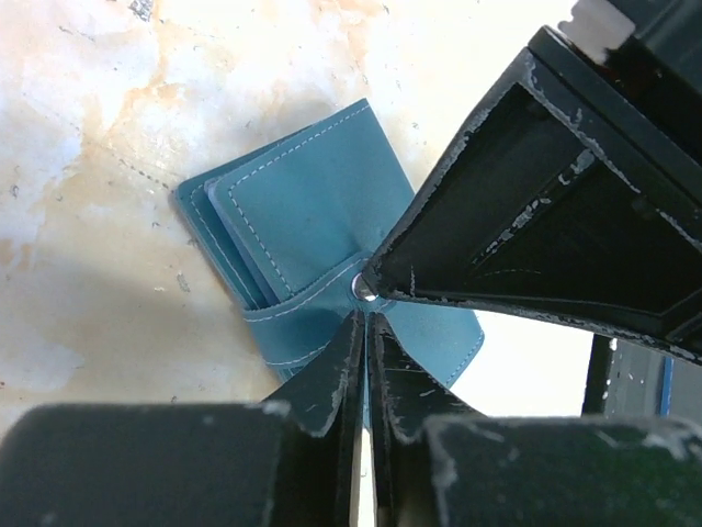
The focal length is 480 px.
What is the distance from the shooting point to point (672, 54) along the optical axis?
0.068 metres

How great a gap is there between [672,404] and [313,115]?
0.292 m

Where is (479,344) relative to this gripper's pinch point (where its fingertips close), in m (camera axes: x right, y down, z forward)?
(0.047, 0.013, 0.037)

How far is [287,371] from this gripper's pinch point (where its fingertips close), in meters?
0.031

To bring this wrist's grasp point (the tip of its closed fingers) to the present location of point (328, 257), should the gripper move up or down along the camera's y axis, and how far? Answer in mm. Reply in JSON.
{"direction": "up", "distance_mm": 21}

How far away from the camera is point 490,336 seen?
0.722 ft

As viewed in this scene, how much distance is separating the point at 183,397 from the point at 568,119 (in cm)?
12.7

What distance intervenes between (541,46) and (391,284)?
0.078 m

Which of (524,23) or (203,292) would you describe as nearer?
(203,292)

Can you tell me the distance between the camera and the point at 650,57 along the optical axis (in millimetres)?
70

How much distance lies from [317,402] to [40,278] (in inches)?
3.66

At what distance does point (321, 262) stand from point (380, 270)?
0.019 m

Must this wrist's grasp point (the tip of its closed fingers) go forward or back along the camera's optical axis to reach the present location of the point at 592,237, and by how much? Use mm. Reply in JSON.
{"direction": "back", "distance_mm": 44}

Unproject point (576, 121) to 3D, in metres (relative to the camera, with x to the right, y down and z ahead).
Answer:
(0.042, -0.026, 0.087)

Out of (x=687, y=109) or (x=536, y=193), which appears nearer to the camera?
(x=687, y=109)

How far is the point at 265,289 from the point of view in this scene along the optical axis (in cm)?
14.6

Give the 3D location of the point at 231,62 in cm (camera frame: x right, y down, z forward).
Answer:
(-4.0, -6.8, 16.2)

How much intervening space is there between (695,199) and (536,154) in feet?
0.112

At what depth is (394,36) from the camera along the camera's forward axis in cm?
20.2

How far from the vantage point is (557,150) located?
10.2 centimetres

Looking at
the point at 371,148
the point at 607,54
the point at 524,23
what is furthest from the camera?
the point at 524,23

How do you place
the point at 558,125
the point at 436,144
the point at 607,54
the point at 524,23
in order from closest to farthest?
the point at 607,54
the point at 558,125
the point at 436,144
the point at 524,23

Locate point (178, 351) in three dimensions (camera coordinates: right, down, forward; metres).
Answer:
(-0.052, 0.027, 0.145)

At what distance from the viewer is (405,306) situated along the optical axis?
0.164m

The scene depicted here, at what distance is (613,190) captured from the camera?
9.9 centimetres

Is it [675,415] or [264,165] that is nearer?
[264,165]

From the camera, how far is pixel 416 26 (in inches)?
8.26
